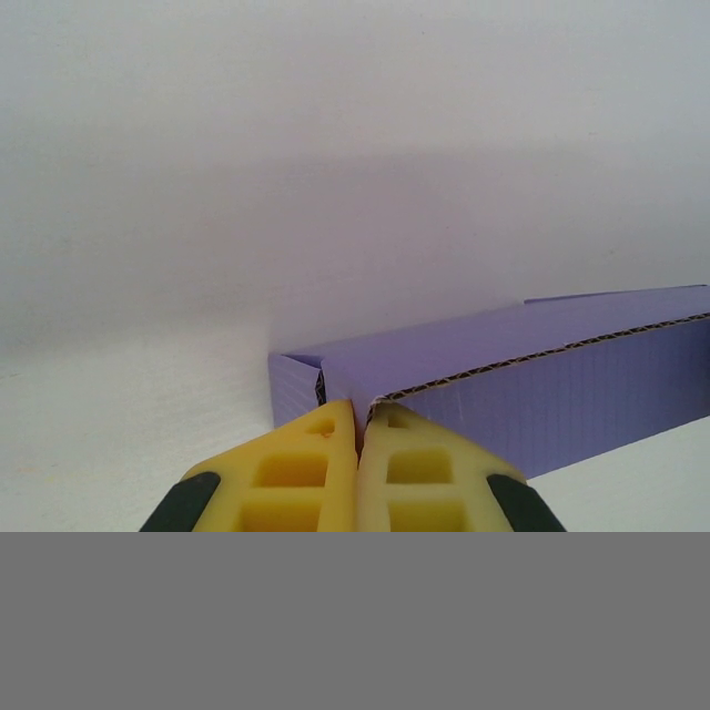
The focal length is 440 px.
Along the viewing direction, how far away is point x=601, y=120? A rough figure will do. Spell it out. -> Twenty-nine centimetres.
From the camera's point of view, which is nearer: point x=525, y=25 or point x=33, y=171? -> Point x=33, y=171.
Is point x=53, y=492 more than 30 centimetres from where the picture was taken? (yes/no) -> No.
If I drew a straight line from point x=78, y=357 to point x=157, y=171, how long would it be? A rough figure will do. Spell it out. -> Nine centimetres.
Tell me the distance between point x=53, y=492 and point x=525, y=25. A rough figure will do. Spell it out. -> Thirty-six centimetres.
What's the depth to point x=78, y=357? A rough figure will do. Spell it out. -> Eighteen centimetres.
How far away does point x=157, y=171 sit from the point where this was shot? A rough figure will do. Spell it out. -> Twenty centimetres.
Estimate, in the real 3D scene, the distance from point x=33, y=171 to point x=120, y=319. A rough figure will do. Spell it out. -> Seven centimetres.
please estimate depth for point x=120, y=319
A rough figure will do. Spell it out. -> Nineteen centimetres.
